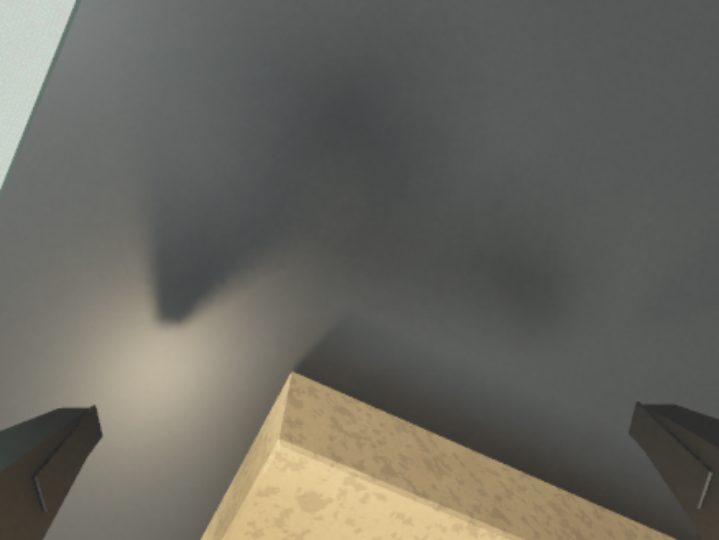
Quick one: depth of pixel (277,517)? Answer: 88mm.
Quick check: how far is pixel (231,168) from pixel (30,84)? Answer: 1120mm.
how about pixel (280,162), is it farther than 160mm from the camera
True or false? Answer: False.
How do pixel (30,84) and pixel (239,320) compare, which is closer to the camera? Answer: Pixel (239,320).
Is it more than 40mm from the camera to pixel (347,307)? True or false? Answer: True.
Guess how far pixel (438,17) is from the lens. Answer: 84mm.
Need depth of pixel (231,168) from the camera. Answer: 91mm.
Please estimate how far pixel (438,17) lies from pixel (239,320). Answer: 75mm.
